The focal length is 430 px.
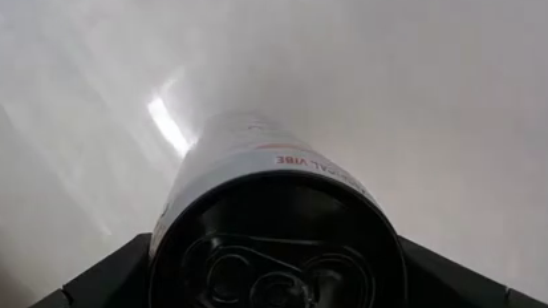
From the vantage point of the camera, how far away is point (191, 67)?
241 mm

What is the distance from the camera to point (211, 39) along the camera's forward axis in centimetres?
23.8

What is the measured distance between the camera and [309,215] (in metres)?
0.08

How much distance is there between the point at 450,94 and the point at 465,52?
22 millimetres

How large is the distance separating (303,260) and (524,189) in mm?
211

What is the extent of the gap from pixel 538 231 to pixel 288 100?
0.518ft

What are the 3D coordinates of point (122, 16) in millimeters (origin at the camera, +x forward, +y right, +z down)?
(237, -85, -77)

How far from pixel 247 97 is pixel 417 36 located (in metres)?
0.09

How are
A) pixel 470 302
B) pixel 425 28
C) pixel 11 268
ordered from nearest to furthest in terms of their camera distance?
pixel 470 302, pixel 425 28, pixel 11 268

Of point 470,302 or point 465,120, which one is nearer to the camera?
point 470,302

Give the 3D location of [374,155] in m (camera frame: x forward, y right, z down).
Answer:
(0.247, 0.055, 0.001)

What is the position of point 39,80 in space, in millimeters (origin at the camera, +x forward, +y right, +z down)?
(244, -139, -44)

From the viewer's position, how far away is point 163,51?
0.787ft

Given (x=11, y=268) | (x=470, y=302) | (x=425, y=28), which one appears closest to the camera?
(x=470, y=302)

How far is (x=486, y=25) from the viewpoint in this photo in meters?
0.23

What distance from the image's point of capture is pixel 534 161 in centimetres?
24.6

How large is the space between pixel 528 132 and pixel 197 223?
222 mm

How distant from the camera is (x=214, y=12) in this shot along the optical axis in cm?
23.6

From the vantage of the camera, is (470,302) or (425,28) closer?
(470,302)

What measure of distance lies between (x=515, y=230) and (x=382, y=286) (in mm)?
203

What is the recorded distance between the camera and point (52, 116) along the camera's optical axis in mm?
247

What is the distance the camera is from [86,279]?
0.246 feet

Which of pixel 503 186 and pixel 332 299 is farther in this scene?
pixel 503 186
